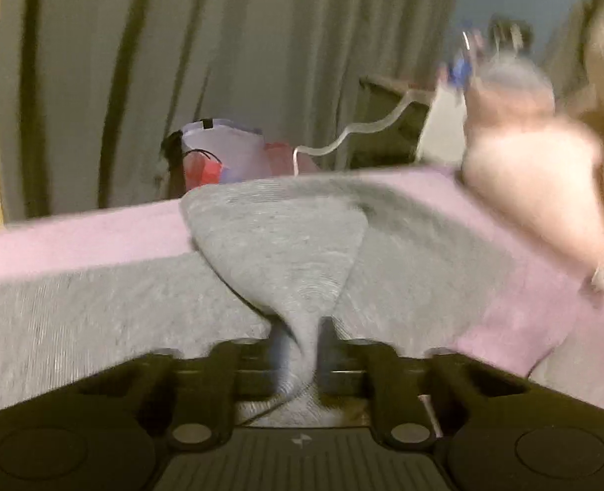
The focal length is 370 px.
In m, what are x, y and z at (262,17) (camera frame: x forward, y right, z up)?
(0.820, -0.105, 0.594)

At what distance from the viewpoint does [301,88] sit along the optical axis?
1000 mm

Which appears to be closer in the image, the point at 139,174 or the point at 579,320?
the point at 579,320

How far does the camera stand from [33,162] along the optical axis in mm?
664

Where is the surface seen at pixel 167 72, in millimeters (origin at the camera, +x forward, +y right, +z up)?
(762, -322, 411)

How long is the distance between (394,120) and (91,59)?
79.1 centimetres

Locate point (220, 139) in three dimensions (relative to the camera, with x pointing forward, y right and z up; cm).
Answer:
(82.1, -19.1, 24.8)

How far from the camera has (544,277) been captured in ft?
0.804

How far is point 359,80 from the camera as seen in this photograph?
107.2 cm

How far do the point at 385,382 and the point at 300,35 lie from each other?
1.034 meters

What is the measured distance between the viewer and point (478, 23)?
3.523ft

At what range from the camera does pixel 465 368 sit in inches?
2.99

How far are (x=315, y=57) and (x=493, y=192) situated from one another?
82.1cm

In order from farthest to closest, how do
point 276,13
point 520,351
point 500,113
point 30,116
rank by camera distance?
point 276,13 > point 30,116 > point 500,113 > point 520,351

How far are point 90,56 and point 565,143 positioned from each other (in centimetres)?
86.1

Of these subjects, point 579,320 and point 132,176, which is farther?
point 132,176

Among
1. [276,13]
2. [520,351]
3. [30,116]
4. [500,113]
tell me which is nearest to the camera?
[520,351]

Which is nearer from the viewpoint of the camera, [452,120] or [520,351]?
[520,351]

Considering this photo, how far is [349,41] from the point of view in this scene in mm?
990

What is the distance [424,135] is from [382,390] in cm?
87.7

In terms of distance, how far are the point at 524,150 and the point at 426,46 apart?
108.8 centimetres

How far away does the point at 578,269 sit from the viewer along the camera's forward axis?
0.817 ft

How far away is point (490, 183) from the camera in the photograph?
322mm
